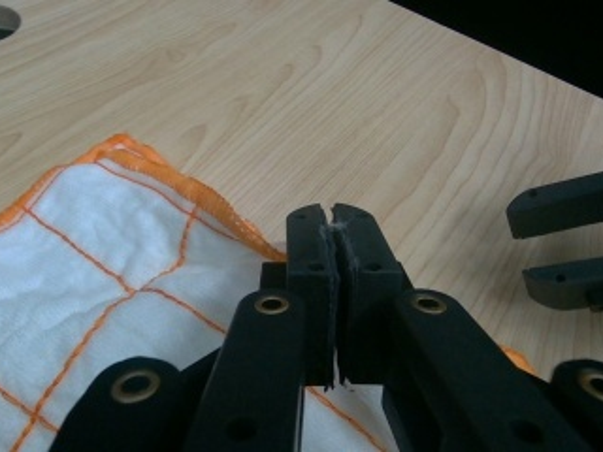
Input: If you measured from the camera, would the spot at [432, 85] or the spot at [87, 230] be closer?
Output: the spot at [87, 230]
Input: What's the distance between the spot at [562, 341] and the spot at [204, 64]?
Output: 24.5 cm
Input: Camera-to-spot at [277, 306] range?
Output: 7.5 cm
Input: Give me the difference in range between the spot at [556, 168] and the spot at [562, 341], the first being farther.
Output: 6.9 cm
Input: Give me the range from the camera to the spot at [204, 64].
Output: 25.8 cm
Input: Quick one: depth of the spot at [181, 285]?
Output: 15.8 cm
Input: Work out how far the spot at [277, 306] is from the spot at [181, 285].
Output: 9.4 cm
